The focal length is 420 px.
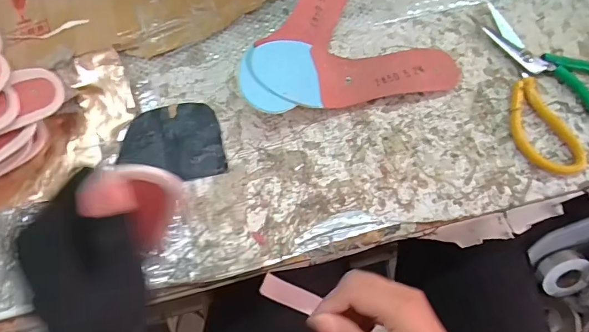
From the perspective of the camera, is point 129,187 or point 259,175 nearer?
point 129,187

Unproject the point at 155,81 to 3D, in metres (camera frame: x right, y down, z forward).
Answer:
(-0.142, -0.087, 0.433)

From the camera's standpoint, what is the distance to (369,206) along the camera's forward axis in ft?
1.292

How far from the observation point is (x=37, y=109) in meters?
0.388

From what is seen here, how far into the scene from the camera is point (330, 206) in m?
0.394

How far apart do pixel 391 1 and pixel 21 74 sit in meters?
0.375

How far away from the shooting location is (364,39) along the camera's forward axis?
0.450 m

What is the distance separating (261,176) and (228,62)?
0.130 meters

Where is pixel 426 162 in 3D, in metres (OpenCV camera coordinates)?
(0.127, -0.003, 0.409)

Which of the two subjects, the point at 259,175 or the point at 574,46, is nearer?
the point at 259,175

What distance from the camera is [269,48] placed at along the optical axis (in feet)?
1.340

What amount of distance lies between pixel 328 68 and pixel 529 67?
204 millimetres

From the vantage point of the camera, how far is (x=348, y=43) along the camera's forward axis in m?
0.448

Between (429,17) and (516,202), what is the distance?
0.211m

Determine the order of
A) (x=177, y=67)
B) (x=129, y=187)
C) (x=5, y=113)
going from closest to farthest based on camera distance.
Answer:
(x=129, y=187), (x=5, y=113), (x=177, y=67)

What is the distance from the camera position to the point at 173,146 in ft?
1.351

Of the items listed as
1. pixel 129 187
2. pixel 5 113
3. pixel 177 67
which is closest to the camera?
pixel 129 187

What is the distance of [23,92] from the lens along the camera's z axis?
0.386 metres

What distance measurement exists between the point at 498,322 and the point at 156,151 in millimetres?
395

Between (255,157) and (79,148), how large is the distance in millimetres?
172

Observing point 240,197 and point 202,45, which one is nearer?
point 240,197

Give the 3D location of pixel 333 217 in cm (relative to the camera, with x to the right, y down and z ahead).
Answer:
(3.6, 4.7, 39.1)

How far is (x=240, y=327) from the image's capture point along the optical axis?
0.470m
